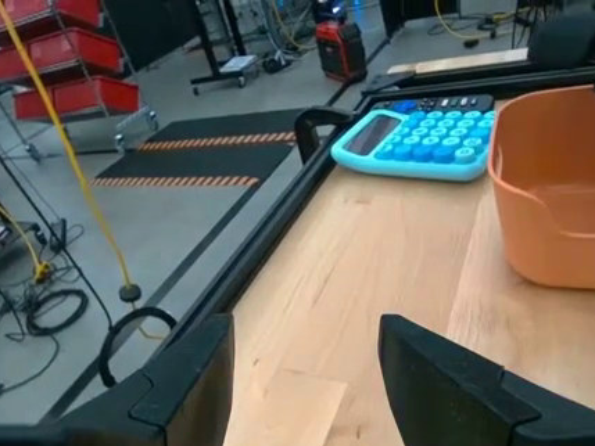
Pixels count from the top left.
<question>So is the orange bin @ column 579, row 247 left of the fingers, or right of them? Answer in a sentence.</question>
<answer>The orange bin @ column 579, row 247 is positioned to the gripper's right.</answer>
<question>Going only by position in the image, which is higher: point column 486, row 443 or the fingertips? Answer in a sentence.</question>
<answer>The fingertips are higher in the image.</answer>
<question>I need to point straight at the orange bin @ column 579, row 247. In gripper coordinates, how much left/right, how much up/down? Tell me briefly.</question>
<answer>Shift 16.1 centimeters to the right and 2.7 centimeters down.</answer>
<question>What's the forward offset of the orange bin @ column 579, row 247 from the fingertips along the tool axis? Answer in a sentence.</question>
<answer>Measured along the approach axis, the fingertips are short of the orange bin @ column 579, row 247 by 14.2 centimeters.</answer>
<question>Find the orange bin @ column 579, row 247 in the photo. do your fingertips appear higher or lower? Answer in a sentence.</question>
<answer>In the photo, the fingertips appear lower than the orange bin @ column 579, row 247.</answer>
